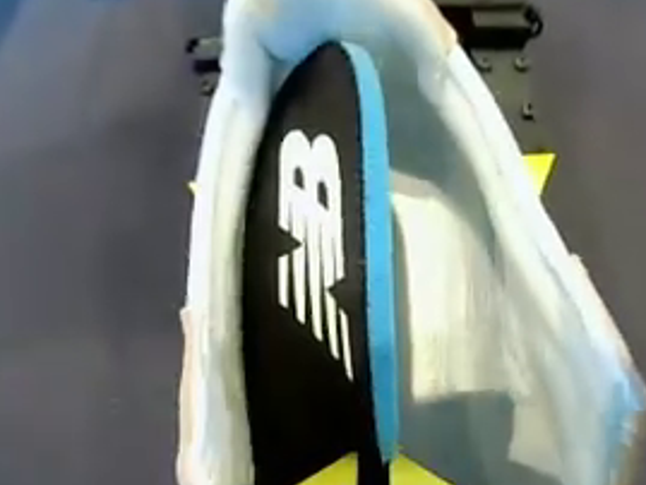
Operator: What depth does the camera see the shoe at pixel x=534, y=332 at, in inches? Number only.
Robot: 4.1
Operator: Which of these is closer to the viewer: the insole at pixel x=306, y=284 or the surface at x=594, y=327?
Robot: surface at x=594, y=327
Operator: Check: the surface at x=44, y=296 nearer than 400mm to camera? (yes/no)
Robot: Yes
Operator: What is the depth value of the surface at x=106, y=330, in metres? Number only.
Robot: 0.217
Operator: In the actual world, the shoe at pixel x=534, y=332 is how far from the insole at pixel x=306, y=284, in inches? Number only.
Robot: 2.0
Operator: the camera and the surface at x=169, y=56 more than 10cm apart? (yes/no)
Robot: Yes
